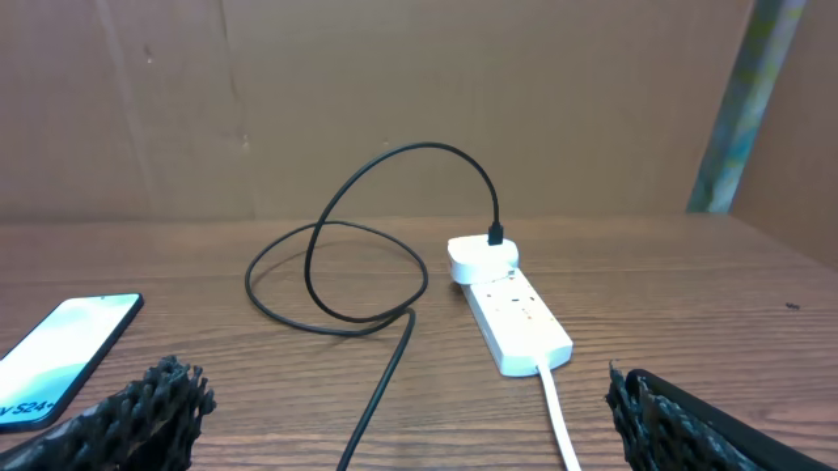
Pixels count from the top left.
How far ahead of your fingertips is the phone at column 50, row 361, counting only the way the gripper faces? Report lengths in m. about 0.193 m
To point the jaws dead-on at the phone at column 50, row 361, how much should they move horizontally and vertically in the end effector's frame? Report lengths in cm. left: 29.7 cm / down: 16.5 cm
